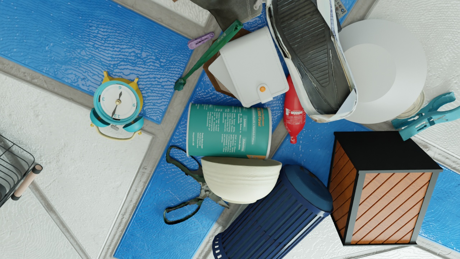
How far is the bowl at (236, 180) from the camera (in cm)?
61.7
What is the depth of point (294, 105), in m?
0.60
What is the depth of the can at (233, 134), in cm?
60.7
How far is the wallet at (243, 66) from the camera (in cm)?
56.1
